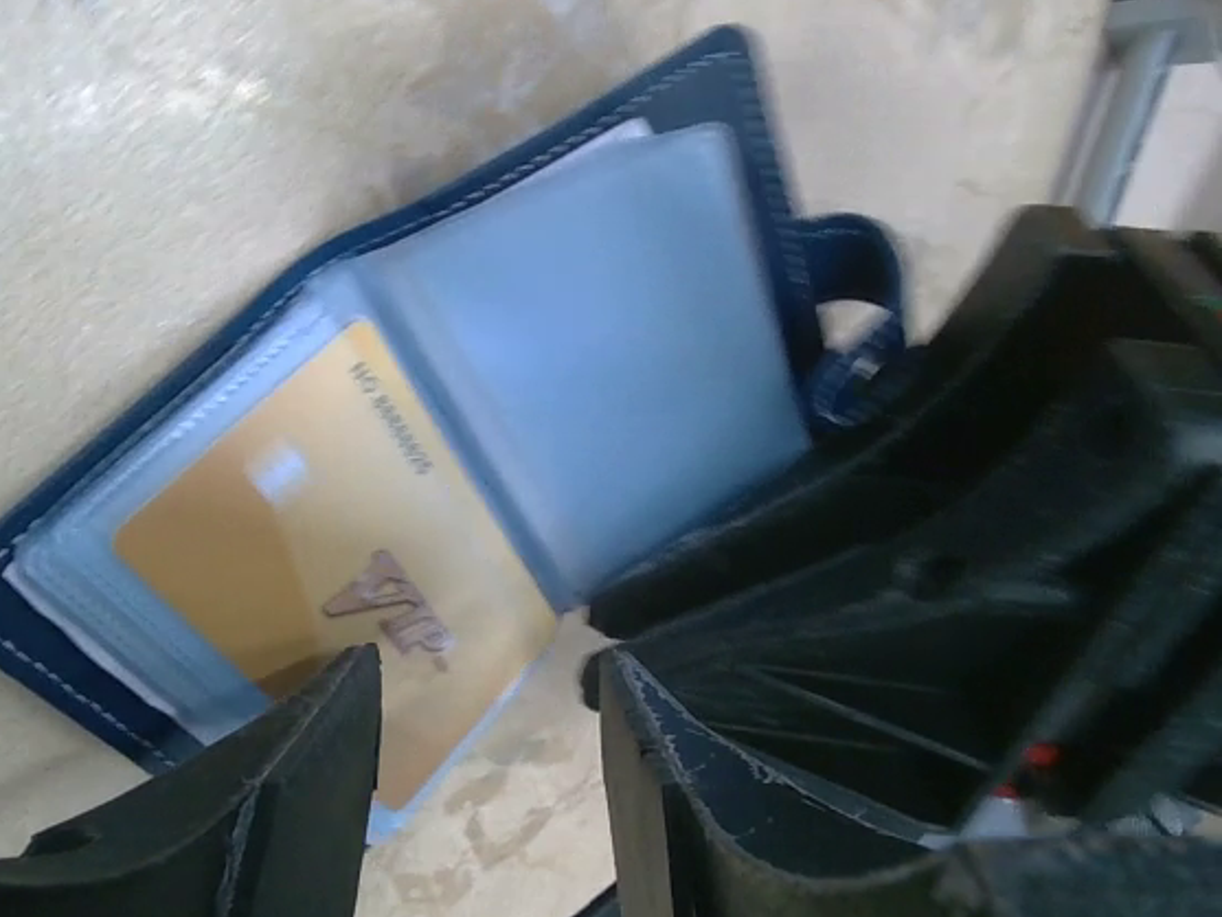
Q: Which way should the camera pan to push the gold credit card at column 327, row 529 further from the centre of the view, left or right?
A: Right.
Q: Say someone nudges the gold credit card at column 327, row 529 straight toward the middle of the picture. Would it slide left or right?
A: Right.
